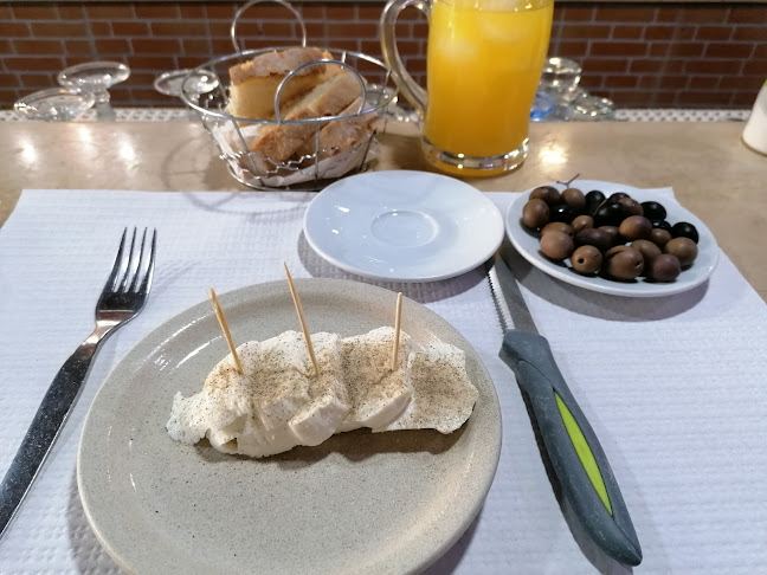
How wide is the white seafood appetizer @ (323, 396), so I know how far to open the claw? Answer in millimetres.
52 millimetres
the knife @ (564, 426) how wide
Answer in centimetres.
2.3 centimetres
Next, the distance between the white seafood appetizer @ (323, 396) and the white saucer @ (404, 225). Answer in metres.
0.199 metres
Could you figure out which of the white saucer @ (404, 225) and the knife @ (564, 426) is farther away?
The white saucer
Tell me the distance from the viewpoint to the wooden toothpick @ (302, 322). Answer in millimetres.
382 millimetres
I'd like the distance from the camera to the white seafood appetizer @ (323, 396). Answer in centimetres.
37.4 centimetres
